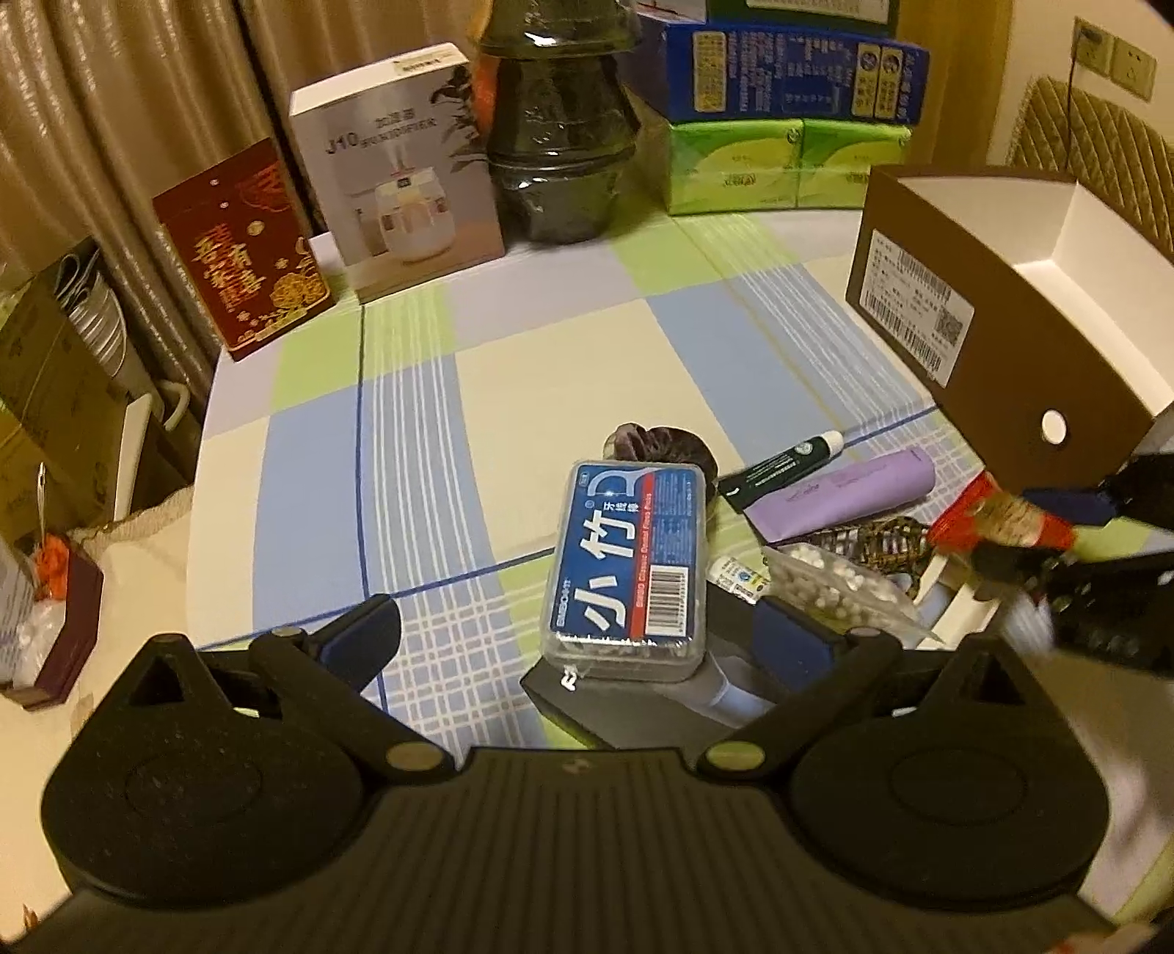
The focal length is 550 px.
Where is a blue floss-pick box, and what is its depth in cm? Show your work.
Pixel: (632, 566)
Opposite edges: (552, 568), (704, 574)
Size in the image = √((704 - 552)² + (574 - 568)²) = 152 px
Real size ≈ 5.4 cm
Depth = focal length × real size / size in the image = 550 × 5.4 / 152 = 19.5 cm
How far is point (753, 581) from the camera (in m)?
0.231
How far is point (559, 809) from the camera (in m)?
0.051
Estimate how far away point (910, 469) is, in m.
0.255
